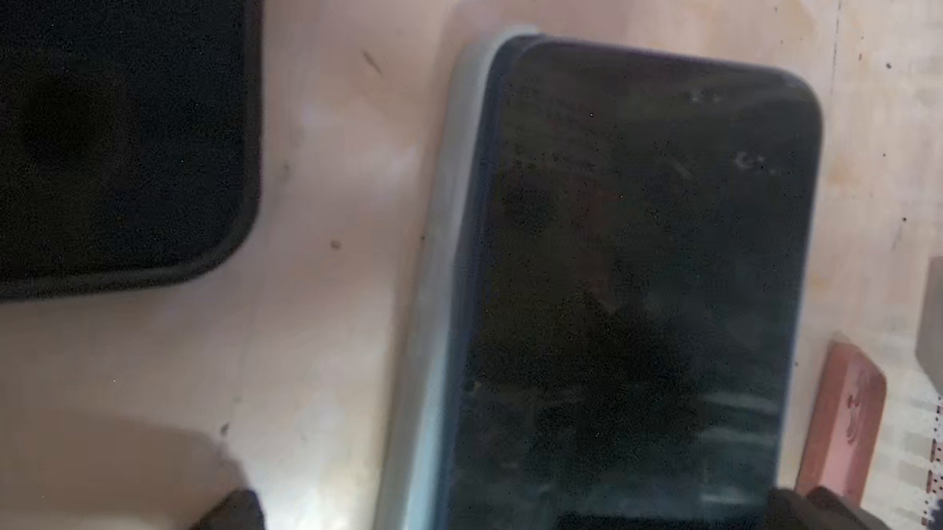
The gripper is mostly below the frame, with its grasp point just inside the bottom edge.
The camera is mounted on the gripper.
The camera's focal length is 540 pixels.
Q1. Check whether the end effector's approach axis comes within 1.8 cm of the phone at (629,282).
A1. No

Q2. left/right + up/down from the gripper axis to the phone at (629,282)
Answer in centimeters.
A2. Right: 2.7 cm and up: 2.5 cm

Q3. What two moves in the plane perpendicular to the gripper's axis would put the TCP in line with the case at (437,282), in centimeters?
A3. Left: 1.5 cm and up: 2.2 cm

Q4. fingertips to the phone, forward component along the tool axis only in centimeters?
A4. 3.5 cm

